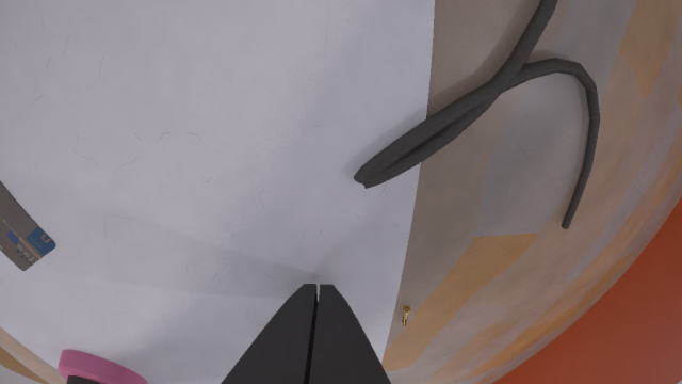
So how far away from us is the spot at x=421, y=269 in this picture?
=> 13.6 centimeters
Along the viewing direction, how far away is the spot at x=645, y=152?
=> 12.5 centimeters
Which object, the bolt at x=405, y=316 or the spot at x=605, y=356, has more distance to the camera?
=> the spot at x=605, y=356
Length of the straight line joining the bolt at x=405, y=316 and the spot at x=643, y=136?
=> 19.4 centimeters
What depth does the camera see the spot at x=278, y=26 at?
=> 6.2 centimeters
